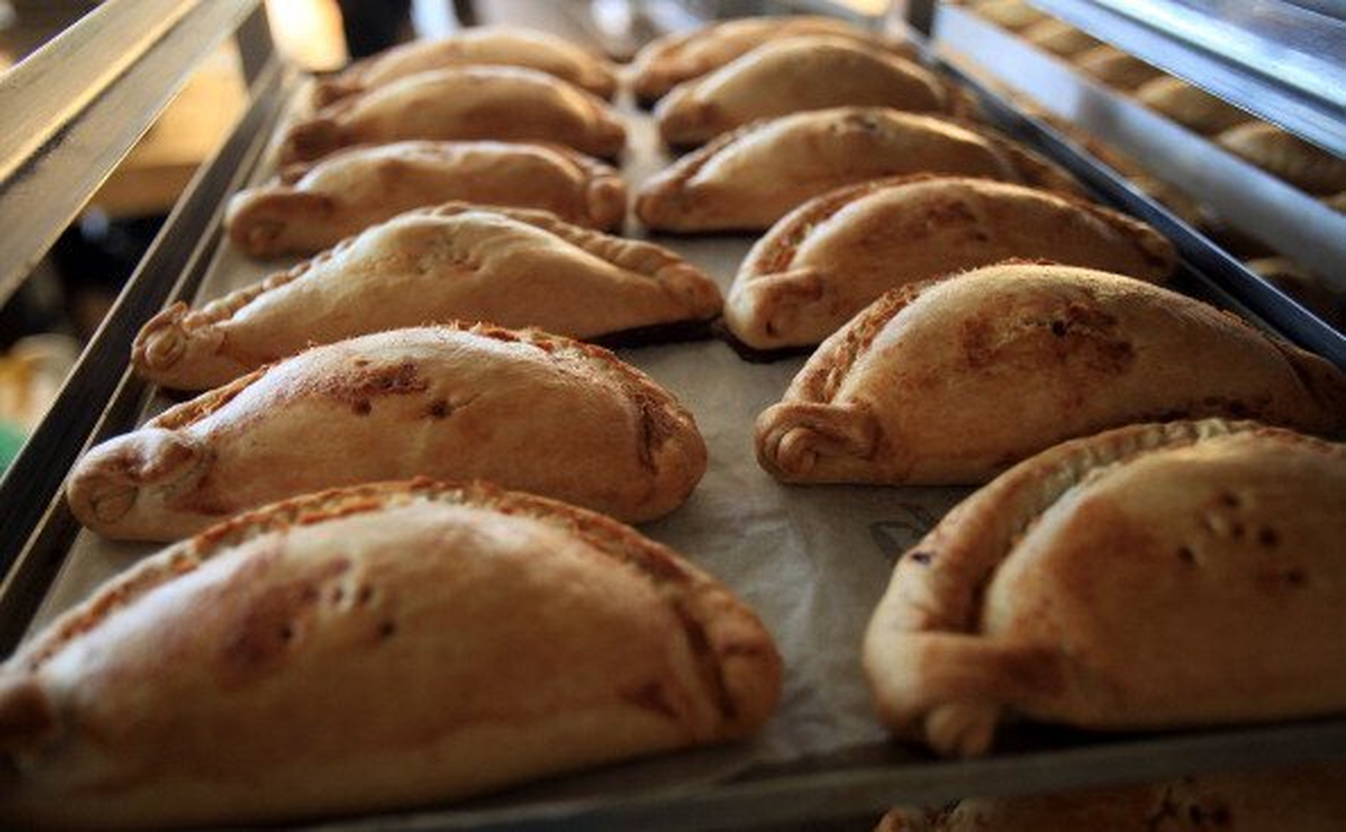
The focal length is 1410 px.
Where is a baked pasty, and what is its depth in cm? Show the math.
Position in the image: (402, 434)
Edge pixels: (75, 465), (683, 411)
Size in pixels = sqrt((683 - 75)**2 + (465 - 411)**2) = 610 px
Real size ~ 19.0 cm
Distance from the camera = focal length * real size / size in pixels = 1410 * 19.0 / 610 = 43.9 cm
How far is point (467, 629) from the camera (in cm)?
35.6
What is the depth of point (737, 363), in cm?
55.2
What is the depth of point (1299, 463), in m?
0.395
